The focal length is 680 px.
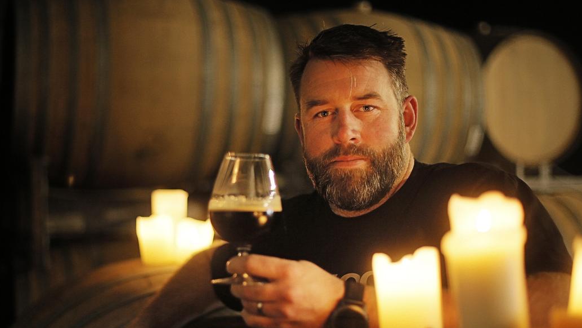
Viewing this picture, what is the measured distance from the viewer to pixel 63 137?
3.03m

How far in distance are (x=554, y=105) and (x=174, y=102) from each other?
8.03ft

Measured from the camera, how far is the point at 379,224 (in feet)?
4.33

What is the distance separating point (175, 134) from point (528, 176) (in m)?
2.44

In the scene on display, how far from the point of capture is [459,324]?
707mm

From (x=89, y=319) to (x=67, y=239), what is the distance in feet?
5.02

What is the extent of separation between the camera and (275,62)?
3.36m

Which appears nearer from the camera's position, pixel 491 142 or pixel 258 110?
pixel 258 110

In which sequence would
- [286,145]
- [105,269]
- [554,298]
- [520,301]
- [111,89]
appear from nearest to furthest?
[520,301] → [554,298] → [105,269] → [111,89] → [286,145]

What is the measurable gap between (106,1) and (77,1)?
0.13 meters

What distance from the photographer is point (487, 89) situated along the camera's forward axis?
408 centimetres

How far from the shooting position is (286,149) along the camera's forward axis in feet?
11.6

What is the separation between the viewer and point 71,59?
9.63 ft

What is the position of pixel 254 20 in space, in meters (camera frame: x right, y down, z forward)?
(-0.19, -0.72, 3.39)

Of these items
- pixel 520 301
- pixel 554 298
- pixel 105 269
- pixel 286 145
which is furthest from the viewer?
pixel 286 145

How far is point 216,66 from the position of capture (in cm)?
314

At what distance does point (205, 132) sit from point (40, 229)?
85 cm

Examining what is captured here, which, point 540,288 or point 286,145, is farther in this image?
point 286,145

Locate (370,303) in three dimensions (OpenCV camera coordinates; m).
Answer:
(0.12, 0.21, 1.01)

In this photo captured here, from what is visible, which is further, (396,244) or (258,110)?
(258,110)

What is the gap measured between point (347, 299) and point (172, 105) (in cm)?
220

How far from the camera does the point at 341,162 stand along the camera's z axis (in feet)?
3.87

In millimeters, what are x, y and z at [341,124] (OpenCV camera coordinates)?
(86, -67, 1157)
